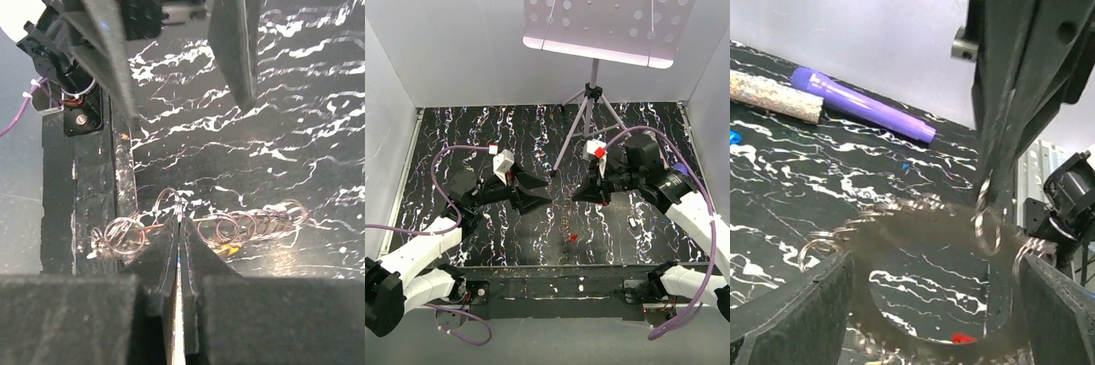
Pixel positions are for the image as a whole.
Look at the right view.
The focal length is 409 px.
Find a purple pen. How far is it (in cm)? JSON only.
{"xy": [860, 100], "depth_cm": 63.4}
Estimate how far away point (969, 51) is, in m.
0.232
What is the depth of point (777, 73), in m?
0.671
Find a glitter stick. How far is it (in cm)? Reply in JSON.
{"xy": [730, 76], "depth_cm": 56.3}
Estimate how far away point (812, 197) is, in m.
0.507
